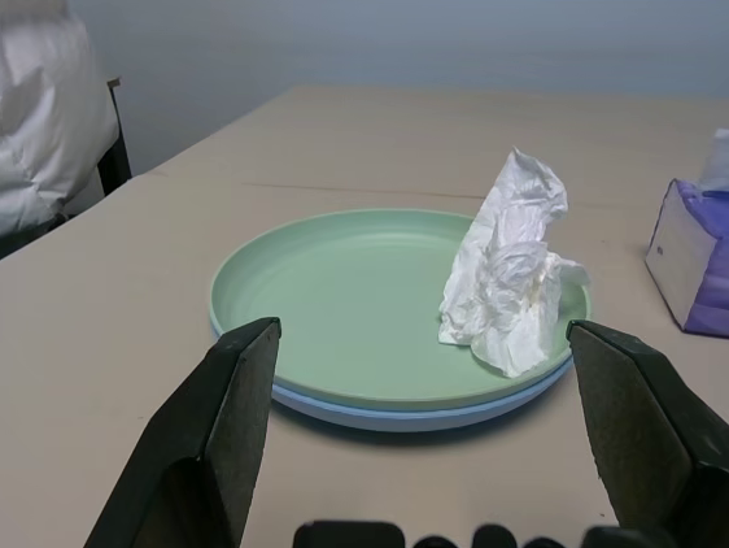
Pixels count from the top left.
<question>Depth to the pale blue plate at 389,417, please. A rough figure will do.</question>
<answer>around 194 mm</answer>
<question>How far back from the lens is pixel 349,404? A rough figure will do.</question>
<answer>around 197 mm</answer>
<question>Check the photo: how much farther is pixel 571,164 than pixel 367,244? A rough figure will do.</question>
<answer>around 217 mm</answer>
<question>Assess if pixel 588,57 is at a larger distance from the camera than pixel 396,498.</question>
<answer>yep</answer>
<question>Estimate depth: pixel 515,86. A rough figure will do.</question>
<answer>around 1070 mm</answer>
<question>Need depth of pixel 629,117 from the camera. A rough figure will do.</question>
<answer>around 802 mm</answer>
